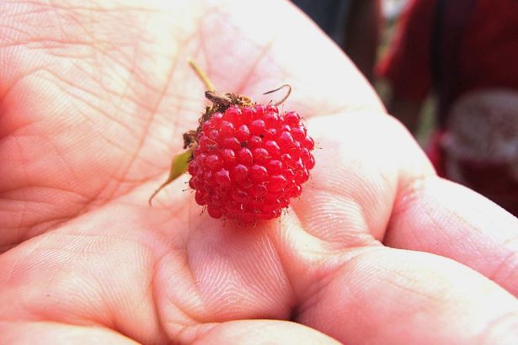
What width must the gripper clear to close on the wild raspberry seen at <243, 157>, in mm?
19 millimeters
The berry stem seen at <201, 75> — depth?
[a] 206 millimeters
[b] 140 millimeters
[b] 140 millimeters
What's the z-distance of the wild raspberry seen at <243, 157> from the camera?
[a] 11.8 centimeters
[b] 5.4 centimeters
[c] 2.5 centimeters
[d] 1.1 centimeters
[a] 11.8 centimeters
